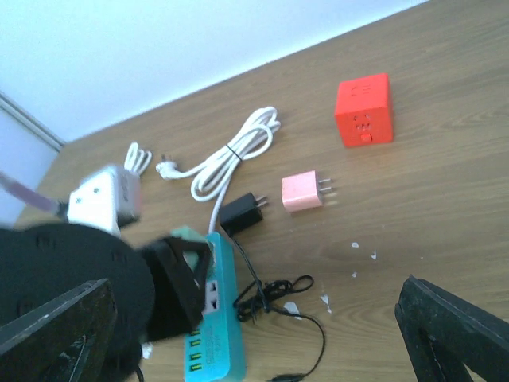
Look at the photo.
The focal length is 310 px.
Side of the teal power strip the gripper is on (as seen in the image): right
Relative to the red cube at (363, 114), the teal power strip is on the left in the image.
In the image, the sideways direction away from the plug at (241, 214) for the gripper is right.
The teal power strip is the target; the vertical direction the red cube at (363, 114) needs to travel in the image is down.
